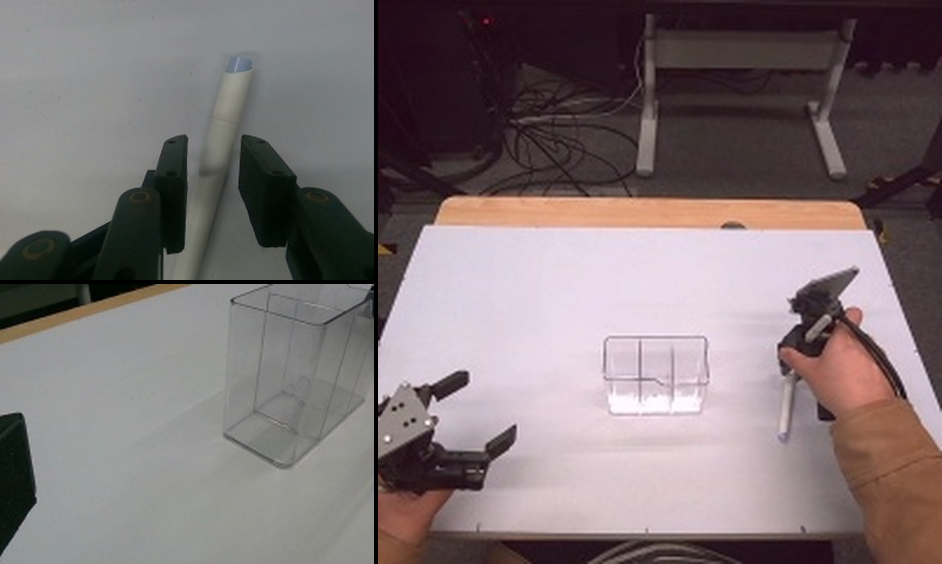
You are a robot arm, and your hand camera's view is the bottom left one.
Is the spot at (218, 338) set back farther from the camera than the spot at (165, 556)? yes
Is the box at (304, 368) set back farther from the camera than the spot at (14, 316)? no
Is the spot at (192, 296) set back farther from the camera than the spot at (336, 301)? yes
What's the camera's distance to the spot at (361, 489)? The spot at (361, 489) appears at a camera distance of 236 millimeters.
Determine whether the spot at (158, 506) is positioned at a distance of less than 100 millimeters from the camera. no
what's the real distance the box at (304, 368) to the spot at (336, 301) The distance from the box at (304, 368) to the spot at (336, 301) is 120 millimeters.
